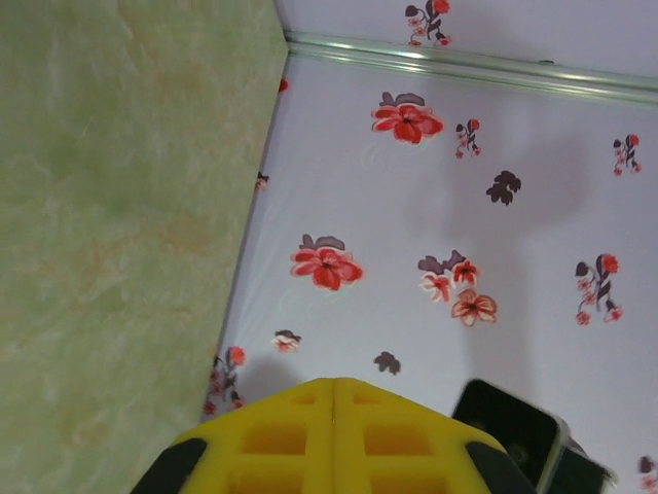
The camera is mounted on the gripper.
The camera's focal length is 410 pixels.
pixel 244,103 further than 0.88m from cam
no
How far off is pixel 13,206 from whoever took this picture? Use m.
0.236
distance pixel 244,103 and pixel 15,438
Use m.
0.427
